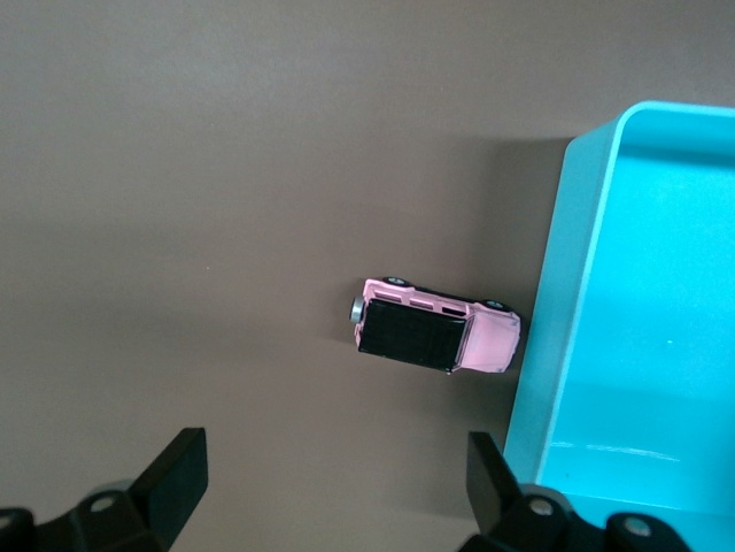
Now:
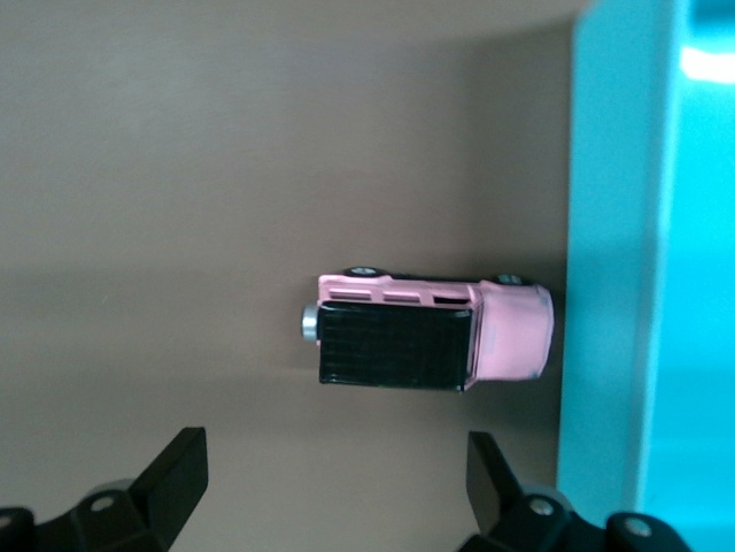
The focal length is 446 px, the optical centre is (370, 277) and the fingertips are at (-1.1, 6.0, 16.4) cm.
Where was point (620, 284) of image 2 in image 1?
[559, 320]
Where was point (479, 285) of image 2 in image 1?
[473, 305]
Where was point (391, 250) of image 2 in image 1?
[417, 269]
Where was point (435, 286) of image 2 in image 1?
[444, 300]
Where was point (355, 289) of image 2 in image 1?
[391, 293]
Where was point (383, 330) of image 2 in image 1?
[406, 323]
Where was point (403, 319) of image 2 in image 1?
[421, 319]
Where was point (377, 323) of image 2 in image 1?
[403, 318]
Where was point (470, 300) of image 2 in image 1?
[466, 314]
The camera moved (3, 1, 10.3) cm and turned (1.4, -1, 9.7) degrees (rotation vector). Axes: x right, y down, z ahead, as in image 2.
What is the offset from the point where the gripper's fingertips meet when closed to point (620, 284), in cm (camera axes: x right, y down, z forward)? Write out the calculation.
Same point in image 1: (559, 320)
Lens distortion: small
Corrected for the turn = (559, 320) rotated by (-1.4, 1, -9.7) degrees = (574, 298)
Shift in x = 574 - 620 = -46 px
Pixels from centre = 574 - 370 = 204 px
Depth = (focal length × move right - pixels from centre × move ahead) / shift = (446 × 3 - 204 × 10.3) / (-46) = (1338 - 2101.2) / (-46) = -763.2 / (-46) = 16.6 cm
Right of the camera ≈ 9.5 cm
Down from the camera ≈ 0.3 cm
From the fingertips = (right, down, depth) - fingertips = (9.5, 0.3, 16.6) - (-1.1, 6.0, 16.4) = (10.6, -5.7, 0.2) cm
Between the fingers? no
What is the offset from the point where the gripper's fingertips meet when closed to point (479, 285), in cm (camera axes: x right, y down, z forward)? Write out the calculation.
Same point in image 1: (473, 305)
Lens distortion: small, but the parallax is too slight for a reliable depth
Depth by eye ≈ 21.4 cm
Right of the camera = (x - centre x) × depth / focal length = (479 - 370) × 21.4 / 446 = 5.2 cm
Down from the camera = (y - centre y) × depth / focal length = (285 - 277) × 21.4 / 446 = 0.4 cm
From the fingertips = (right, down, depth) - fingertips = (5.2, 0.4, 21.4) - (-1.1, 6.0, 16.4) = (6.3, -5.6, 5.0) cm
Between the fingers? no
